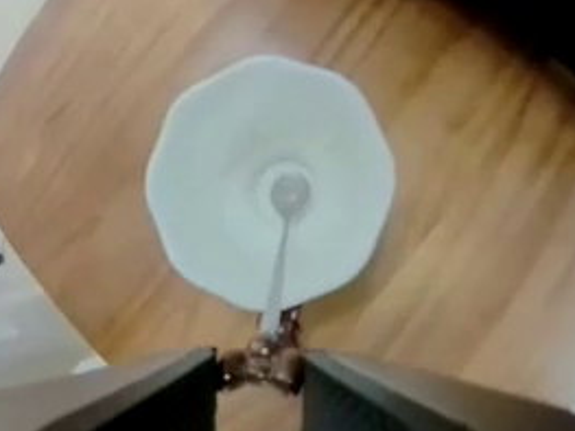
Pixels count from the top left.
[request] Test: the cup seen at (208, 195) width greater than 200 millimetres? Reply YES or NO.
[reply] NO
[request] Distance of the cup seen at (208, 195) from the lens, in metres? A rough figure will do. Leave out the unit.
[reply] 0.14
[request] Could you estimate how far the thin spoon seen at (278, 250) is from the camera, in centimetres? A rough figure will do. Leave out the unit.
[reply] 14
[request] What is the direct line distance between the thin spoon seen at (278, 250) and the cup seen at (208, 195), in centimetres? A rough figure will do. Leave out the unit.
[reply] 4
